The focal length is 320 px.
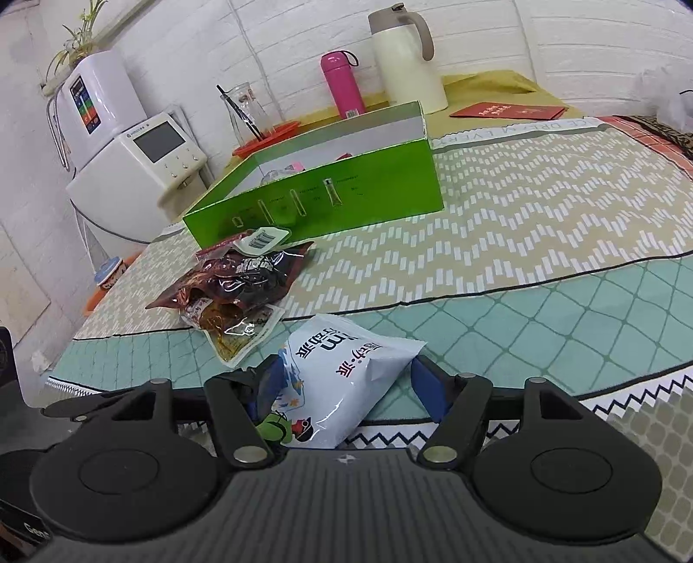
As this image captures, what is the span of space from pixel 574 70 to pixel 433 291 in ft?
2.682

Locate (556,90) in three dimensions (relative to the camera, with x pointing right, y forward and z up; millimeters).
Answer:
(530, 586, 486)

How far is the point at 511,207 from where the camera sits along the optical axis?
24.7 centimetres

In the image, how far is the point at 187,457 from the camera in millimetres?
50

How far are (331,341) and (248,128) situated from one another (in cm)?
70.6

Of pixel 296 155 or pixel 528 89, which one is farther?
pixel 528 89

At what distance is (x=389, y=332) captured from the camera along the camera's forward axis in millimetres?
195

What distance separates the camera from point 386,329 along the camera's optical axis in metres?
0.197

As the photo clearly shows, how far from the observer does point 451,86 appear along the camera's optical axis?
642 millimetres

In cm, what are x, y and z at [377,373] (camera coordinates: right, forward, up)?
(1.3, 13.4, -3.9)

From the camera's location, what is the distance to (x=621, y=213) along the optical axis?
0.614 feet

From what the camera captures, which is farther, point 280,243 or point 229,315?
point 280,243

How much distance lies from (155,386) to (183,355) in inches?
7.70

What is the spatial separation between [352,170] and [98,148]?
876 millimetres

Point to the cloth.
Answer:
(563, 321)

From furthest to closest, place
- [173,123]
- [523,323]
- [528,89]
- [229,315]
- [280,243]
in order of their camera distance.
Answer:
[173,123]
[528,89]
[280,243]
[229,315]
[523,323]

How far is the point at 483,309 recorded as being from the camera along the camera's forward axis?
0.181m

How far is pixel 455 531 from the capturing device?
0.036 meters
